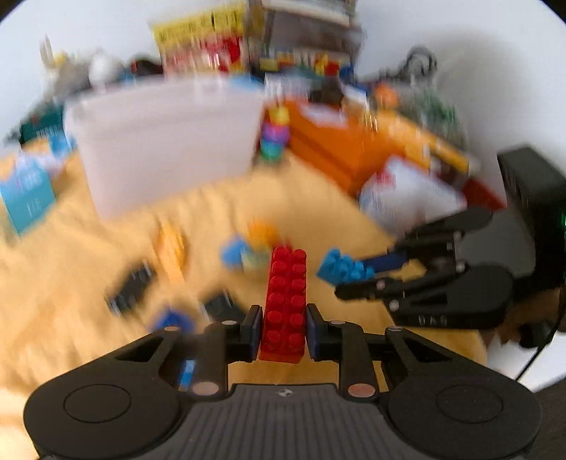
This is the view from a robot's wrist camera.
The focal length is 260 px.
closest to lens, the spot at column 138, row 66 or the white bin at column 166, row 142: the white bin at column 166, row 142
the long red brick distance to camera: 13.9 centimetres
